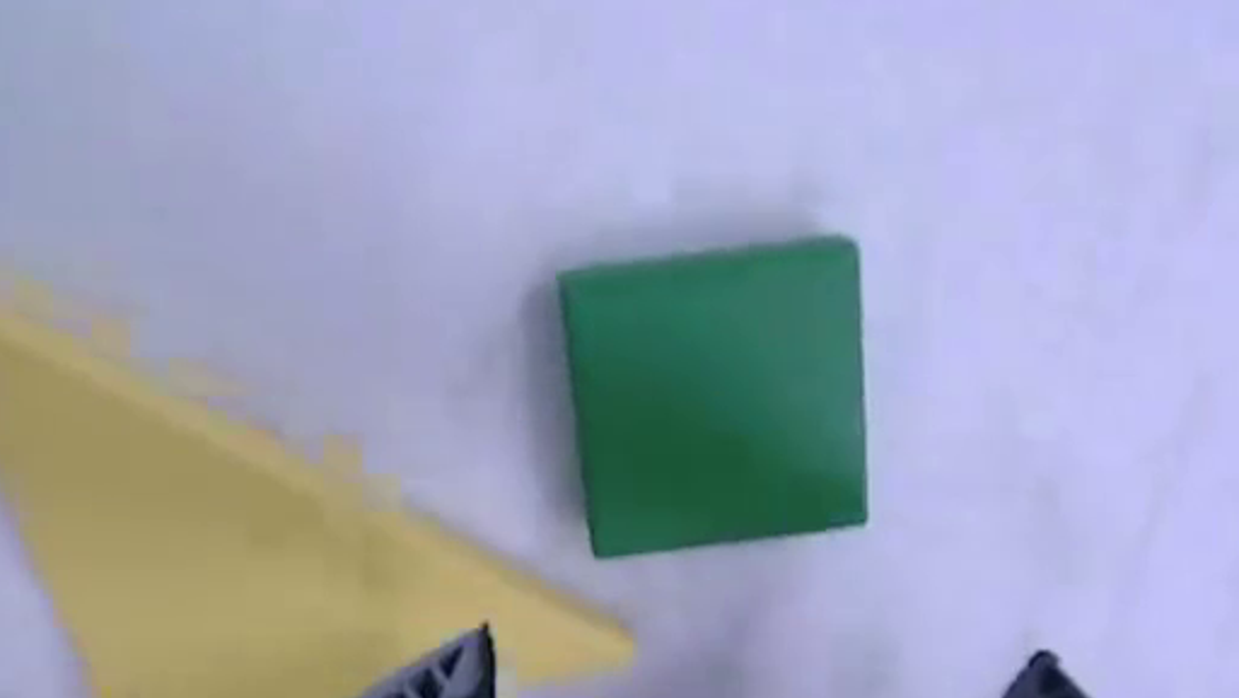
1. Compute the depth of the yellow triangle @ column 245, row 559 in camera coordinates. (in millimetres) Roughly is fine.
Approx. 139 millimetres.
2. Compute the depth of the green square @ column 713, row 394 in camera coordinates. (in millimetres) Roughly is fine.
Approx. 131 millimetres.
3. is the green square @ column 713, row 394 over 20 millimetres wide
Yes.
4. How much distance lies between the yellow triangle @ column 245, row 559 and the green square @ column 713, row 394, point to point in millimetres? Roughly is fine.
Approx. 62 millimetres.
